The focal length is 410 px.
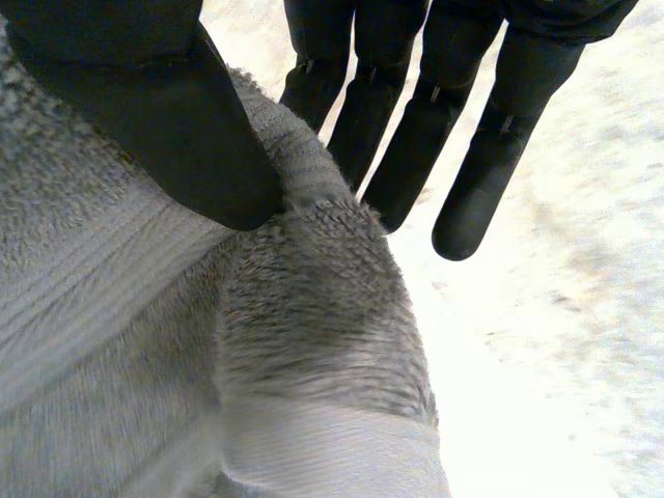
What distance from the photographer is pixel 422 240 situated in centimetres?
53.0

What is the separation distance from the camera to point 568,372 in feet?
1.557

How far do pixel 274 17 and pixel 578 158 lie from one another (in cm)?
42.9

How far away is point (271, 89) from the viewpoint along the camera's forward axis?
23.14 inches

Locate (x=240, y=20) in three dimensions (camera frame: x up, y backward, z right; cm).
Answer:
(32.7, -58.9, -12.8)

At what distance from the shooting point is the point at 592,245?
17.29 inches

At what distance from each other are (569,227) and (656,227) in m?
0.078

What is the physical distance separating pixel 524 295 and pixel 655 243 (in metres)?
0.137

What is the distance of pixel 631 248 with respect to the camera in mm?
424

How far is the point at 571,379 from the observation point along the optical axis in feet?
1.555

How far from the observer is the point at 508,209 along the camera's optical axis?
0.471m

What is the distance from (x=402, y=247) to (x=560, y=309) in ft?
0.653

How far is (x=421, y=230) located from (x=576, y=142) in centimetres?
19.5

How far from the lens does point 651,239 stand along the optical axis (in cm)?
41.6

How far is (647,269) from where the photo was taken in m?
0.421

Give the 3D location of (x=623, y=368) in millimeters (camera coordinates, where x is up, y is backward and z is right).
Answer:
(-136, -448, 326)

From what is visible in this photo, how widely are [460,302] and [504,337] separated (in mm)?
67

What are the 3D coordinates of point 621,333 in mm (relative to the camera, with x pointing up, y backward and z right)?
(-96, -442, 321)
